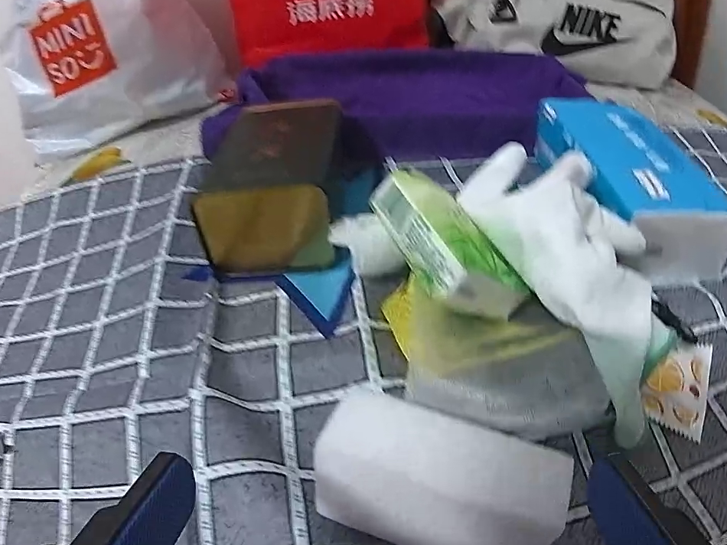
the green pack maximum length: 8.8 cm
the green pack grip opening: 3.8 cm
line length the green pack @ (439, 243) to the white foam block @ (447, 481): 9.9 cm
camera depth of the dark tin box: 23.5 cm
camera-to-Miniso bag distance: 30.8 cm
